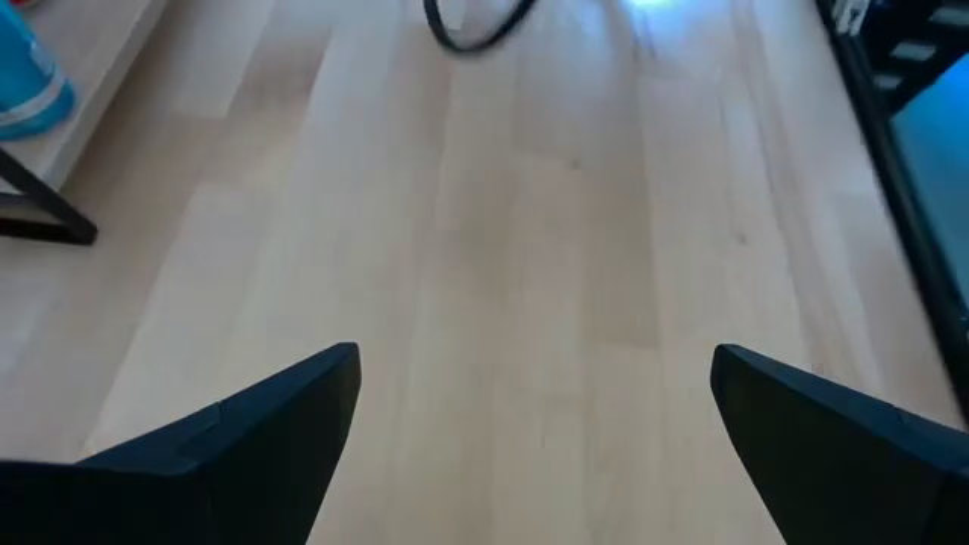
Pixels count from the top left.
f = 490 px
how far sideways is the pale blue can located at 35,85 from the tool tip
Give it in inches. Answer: left by 8.7in
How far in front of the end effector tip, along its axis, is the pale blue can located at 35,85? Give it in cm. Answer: about 14.4cm
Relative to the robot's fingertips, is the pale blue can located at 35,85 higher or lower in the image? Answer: higher
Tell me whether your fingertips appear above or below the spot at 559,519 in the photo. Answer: above
